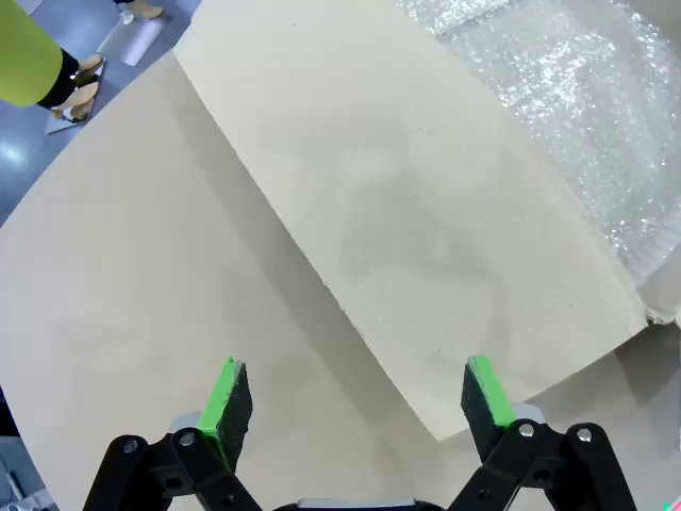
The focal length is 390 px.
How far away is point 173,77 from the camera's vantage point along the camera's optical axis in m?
0.297

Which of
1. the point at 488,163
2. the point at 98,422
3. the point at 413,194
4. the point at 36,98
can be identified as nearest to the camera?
the point at 488,163

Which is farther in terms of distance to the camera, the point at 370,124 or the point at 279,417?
the point at 279,417

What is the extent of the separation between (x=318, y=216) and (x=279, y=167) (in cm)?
3.8

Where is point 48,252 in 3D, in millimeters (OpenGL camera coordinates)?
(-283, 8, -300)

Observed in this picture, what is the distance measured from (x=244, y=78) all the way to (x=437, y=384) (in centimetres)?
21.3

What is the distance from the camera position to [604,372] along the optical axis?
21.9 cm

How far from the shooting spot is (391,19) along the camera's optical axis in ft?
0.542

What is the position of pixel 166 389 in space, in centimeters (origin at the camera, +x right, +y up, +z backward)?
(-13.3, -9.8, -26.5)

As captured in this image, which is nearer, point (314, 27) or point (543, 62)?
point (314, 27)

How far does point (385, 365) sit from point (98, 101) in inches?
73.31

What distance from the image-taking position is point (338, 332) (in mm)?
250

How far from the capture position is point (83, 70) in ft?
4.652

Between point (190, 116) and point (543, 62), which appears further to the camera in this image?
point (190, 116)

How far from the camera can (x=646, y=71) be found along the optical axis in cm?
22.3

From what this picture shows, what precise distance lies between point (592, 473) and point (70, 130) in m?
2.045

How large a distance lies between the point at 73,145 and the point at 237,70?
0.219m

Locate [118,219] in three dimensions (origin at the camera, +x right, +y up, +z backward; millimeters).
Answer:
(-187, 35, -288)

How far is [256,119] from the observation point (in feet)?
0.718

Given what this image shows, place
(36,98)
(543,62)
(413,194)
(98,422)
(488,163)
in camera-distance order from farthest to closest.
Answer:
(36,98)
(98,422)
(543,62)
(413,194)
(488,163)

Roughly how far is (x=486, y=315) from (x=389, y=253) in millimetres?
56

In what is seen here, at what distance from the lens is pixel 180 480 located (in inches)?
3.52

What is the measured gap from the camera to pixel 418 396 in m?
0.195
